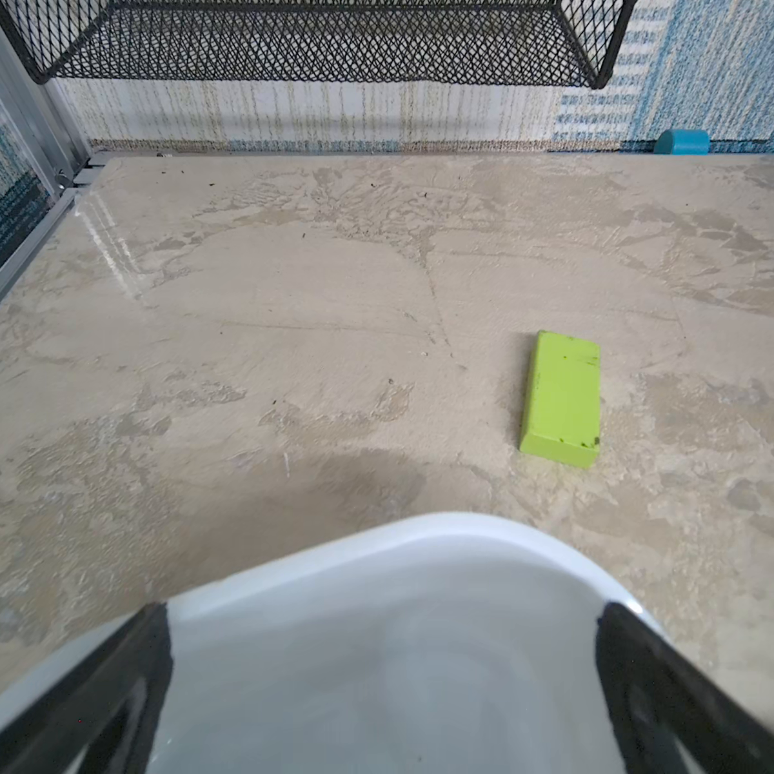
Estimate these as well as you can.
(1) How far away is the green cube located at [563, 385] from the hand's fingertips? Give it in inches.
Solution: 5 inches
